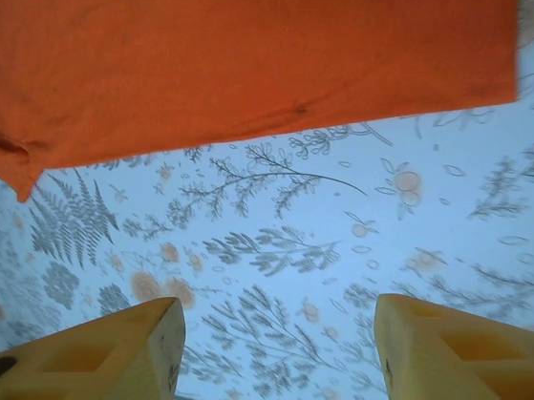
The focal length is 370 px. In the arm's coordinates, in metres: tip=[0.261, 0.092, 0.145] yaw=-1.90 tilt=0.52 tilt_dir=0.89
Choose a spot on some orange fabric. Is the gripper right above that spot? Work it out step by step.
Orange fabric: at (112, 51)
Where the gripper would land: (390, 178)
Offset right in the picture ≈ -0.202 m
Offset up in the picture ≈ 0.074 m
Picture right, in the arm's axes = (cos(yaw), sin(yaw)) = (cos(-1.90), sin(-1.90)) = (-0.323, -0.946)
Picture up, in the arm's axes = (-sin(yaw), cos(yaw)) = (0.946, -0.323)
Move = offset right × picture right + offset up × picture up = -0.202 × (-0.323, -0.946) + 0.074 × (0.946, -0.323) = (0.135, 0.167) m
Target = tip + move = (0.261, 0.092) + (0.135, 0.167) = (0.396, 0.259) m
Length of the move = √(0.135² + 0.167²) = 0.215 m
Lined up (within 0.02 m)? 0.215 ≥ 0.02, so no
